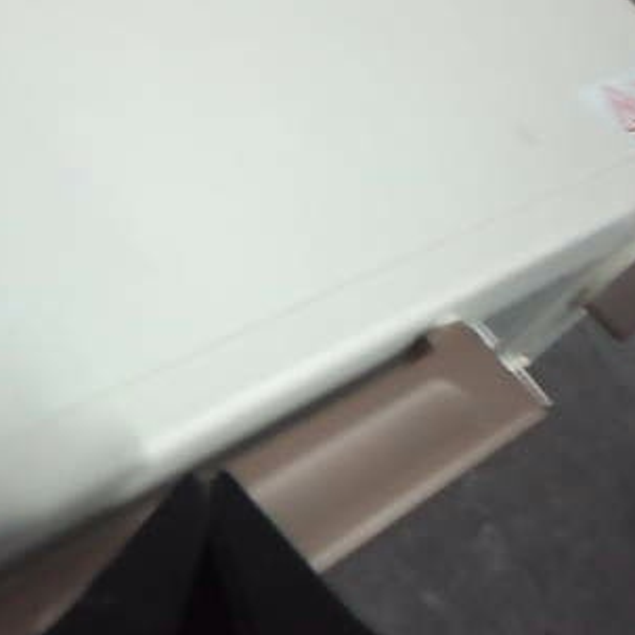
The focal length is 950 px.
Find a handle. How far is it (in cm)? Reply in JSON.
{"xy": [403, 447], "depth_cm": 18.2}
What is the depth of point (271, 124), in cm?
21.1
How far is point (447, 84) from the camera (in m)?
0.24
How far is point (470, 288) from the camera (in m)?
0.20
